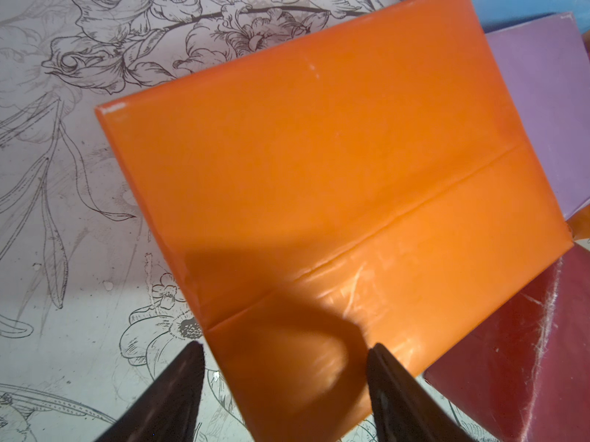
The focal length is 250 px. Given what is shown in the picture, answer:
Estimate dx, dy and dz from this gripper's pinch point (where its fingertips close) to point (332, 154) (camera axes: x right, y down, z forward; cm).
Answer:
(1.8, -7.3, 0.2)

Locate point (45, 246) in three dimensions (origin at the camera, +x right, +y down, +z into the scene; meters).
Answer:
(-0.168, 0.016, 0.161)

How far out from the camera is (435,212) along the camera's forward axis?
10.9cm

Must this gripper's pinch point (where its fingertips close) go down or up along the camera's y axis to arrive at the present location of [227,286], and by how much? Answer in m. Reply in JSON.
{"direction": "up", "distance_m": 0.028}

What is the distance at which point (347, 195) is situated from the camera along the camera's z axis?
0.322 feet

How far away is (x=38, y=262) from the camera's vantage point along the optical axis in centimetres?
15.9

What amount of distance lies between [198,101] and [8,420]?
22.4 cm

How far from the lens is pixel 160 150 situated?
0.082 metres

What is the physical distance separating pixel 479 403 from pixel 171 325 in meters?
0.225

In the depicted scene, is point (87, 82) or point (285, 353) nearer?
point (285, 353)

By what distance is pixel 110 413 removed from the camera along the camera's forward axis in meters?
0.165

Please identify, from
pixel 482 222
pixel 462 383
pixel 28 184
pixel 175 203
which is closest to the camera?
pixel 175 203

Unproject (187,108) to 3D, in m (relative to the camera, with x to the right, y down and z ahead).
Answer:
(-0.037, -0.037, 0.085)

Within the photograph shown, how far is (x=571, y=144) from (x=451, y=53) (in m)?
0.139

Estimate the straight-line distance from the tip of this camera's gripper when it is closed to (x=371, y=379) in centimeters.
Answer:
3.4

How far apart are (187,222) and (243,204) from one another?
1.9 cm

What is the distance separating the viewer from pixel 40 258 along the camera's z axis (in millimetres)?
160

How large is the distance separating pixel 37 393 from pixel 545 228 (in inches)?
12.12

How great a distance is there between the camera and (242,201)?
0.286ft

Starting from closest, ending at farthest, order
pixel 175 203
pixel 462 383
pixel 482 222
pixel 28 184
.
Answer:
pixel 175 203, pixel 482 222, pixel 28 184, pixel 462 383

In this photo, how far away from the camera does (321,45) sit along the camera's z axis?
0.327 ft

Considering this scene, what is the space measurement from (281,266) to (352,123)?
0.200ft

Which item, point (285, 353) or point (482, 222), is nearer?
point (285, 353)

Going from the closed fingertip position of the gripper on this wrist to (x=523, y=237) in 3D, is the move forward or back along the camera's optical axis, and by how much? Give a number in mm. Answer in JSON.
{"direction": "forward", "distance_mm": 26}

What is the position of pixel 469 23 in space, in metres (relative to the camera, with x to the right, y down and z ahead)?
(0.087, -0.093, 0.125)

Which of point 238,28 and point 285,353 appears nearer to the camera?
point 285,353

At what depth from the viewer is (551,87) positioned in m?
0.182
